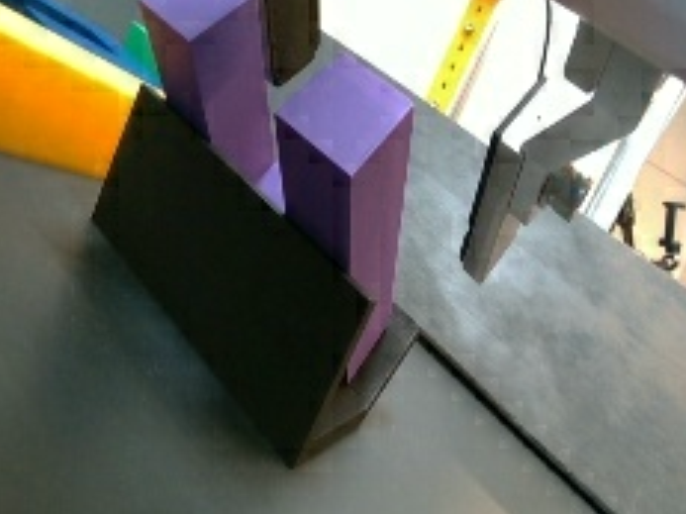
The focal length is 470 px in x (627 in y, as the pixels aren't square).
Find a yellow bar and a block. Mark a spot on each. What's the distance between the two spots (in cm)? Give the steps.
Yellow bar: at (40, 96), depth ~ 19.3 cm
Block: at (345, 138), depth ~ 13.1 cm
Offset in the image plane ~ 13.0 cm
Depth offset = 19.3 - 13.1 = 6.2 cm
Distance = sqrt(offset in the image plane**2 + depth offset**2) = sqrt(13.0**2 + 6.2**2) = 14.4 cm
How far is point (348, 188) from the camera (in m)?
0.128
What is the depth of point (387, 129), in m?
0.133
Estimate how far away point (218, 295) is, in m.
0.165
